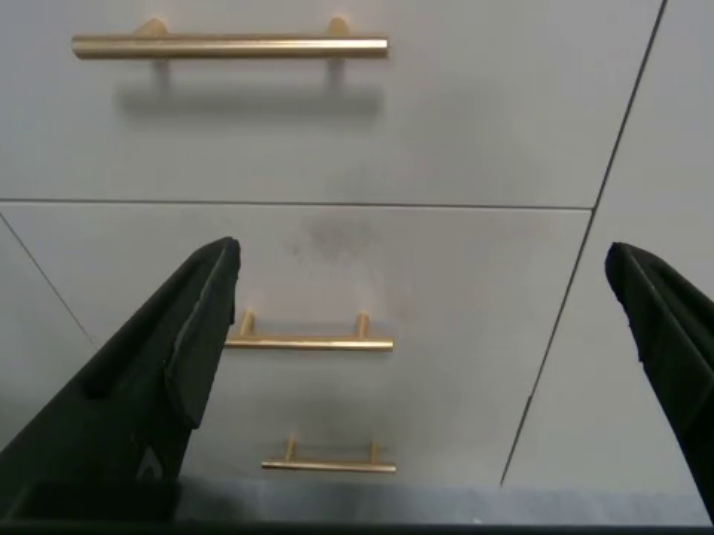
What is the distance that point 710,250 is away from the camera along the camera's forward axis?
285mm

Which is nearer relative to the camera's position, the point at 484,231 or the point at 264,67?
the point at 264,67

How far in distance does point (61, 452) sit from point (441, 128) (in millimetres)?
214

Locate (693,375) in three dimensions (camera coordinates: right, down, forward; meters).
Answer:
(0.060, 0.019, 0.083)

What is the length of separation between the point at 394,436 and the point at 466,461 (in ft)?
0.32

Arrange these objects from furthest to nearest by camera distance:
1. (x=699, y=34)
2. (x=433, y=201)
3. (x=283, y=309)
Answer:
(x=283, y=309), (x=433, y=201), (x=699, y=34)

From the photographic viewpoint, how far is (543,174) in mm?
256

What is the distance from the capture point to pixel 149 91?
0.24 metres

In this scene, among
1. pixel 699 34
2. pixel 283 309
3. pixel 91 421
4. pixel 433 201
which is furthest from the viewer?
pixel 283 309

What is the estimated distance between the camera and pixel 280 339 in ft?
1.22

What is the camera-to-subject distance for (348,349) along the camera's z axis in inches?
14.59

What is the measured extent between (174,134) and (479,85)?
15.5 cm

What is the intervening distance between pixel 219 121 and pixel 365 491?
59.0 cm

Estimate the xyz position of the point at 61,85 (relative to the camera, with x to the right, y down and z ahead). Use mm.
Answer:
(-140, -87, 242)

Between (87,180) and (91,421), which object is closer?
(91,421)

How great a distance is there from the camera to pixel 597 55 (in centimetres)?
20.8

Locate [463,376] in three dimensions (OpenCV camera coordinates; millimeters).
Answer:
(89, 91, 403)

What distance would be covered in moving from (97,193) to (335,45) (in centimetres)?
17.5

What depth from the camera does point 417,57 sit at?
0.22m

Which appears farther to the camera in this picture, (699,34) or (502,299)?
(502,299)

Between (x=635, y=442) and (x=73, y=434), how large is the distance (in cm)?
54.3

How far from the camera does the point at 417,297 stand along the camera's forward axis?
335 millimetres

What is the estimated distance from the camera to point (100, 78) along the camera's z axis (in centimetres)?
23.7
